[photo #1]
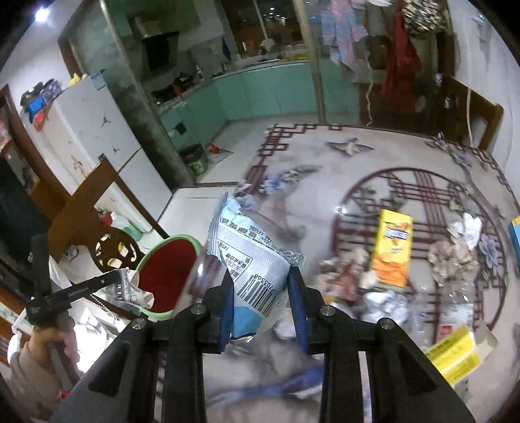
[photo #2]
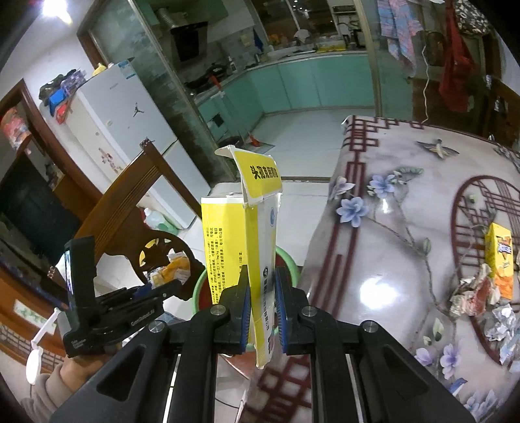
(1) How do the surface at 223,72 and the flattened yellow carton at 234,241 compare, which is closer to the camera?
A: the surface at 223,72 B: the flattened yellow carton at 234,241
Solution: B
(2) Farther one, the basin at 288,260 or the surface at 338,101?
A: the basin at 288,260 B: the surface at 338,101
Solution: B
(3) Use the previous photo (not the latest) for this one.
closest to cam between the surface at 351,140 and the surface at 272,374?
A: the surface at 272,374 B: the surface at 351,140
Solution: A
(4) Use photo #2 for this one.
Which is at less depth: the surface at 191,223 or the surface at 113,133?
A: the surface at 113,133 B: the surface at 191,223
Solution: A
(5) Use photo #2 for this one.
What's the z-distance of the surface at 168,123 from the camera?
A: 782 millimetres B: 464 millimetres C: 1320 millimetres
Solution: C
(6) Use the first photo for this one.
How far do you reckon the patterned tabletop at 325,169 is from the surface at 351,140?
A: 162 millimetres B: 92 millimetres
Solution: A
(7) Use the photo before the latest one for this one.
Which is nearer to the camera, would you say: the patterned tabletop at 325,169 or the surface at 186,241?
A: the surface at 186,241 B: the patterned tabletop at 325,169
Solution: B
